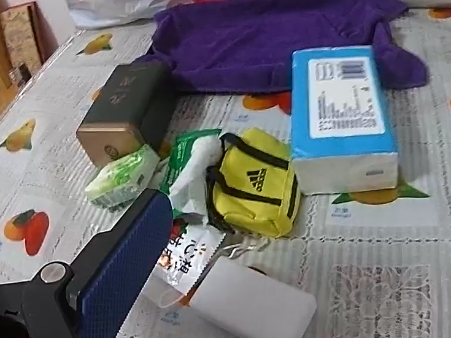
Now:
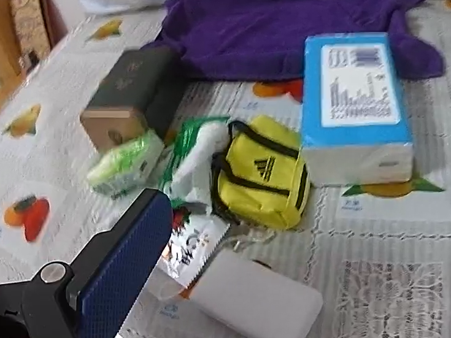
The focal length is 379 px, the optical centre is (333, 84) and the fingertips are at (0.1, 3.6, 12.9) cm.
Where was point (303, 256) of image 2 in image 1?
[295, 262]
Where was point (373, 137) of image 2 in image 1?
[359, 147]
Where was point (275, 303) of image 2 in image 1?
[271, 307]
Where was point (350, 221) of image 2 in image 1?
[339, 228]
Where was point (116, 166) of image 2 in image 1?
[114, 179]
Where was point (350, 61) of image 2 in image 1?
[336, 74]
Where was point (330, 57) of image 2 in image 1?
[317, 70]
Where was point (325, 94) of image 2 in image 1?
[313, 107]
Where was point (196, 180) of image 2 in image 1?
[192, 192]
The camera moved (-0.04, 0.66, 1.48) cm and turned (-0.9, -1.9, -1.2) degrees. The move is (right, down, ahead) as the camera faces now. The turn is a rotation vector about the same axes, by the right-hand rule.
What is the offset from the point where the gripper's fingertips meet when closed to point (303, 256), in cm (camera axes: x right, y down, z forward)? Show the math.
In image 1: (295, 262)
Lens distortion: too large to triangulate
Depth ≈ 27.3 cm
Right of the camera ≈ -2.3 cm
Down from the camera ≈ 13.4 cm
Offset = (right, down, depth) − fingertips = (-2.3, 13.4, 27.3) − (0.1, 3.6, 12.9) = (-2.4, 9.8, 14.4) cm
Would closing now pinch that exact spot? no
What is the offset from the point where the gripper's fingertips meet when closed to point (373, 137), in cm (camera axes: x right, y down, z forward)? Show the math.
In image 1: (359, 147)
Lens distortion: small
With the camera's turn undone = (359, 147) rotated by (0.9, 1.9, 1.2) degrees = (370, 142)
Parallax in y = 142 − 137 = 5 px, too small to triangulate
Depth ≈ 29.6 cm
Right of the camera = (x − centre x) × depth ÷ focal length = (373 − 333) × 29.6 ÷ 379 = 3.1 cm
Down from the camera = (y − centre y) × depth ÷ focal length = (137 − 84) × 29.6 ÷ 379 = 4.1 cm
Offset = (right, down, depth) − fingertips = (3.1, 4.1, 29.6) − (0.1, 3.6, 12.9) = (3.0, 0.5, 16.7) cm
Would closing now pinch that exact spot? no
